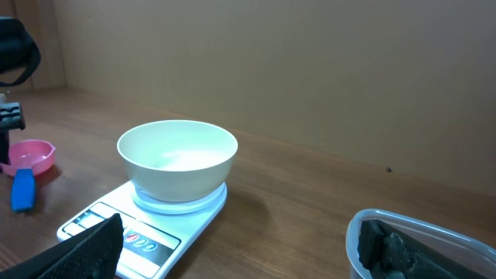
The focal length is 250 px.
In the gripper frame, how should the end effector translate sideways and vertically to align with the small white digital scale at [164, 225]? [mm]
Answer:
Left: 104 millimeters; down: 161 millimeters
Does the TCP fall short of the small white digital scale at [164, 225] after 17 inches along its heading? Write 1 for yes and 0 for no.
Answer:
0
